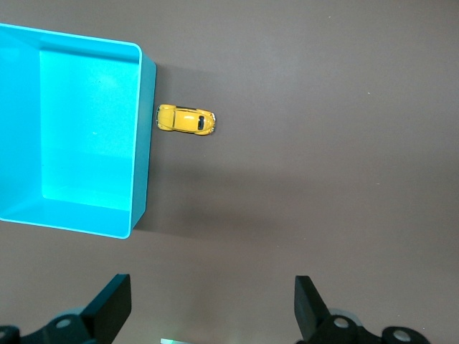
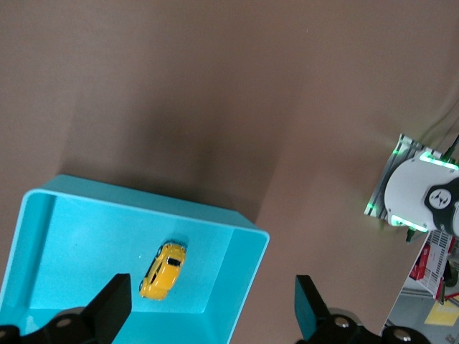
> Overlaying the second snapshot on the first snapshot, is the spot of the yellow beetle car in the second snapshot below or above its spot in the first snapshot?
below
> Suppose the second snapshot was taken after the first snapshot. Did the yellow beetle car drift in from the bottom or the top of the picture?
the top
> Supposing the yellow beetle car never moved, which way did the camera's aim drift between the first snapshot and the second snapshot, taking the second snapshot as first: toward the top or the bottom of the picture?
the bottom
